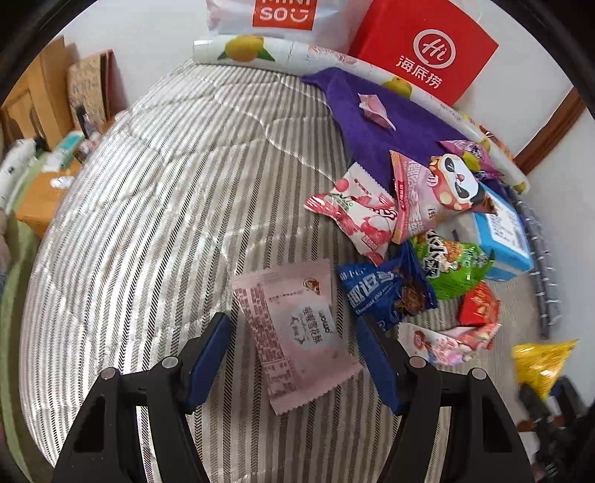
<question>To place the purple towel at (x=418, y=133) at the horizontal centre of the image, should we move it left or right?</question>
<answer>Left.</answer>
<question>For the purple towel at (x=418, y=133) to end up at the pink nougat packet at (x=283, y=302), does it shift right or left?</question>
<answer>Left.</answer>
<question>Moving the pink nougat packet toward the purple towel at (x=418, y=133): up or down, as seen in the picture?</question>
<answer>Up.</answer>
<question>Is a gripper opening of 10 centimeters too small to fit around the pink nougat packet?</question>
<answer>No.</answer>
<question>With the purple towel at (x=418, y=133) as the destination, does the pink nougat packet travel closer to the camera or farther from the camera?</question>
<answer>Farther.</answer>
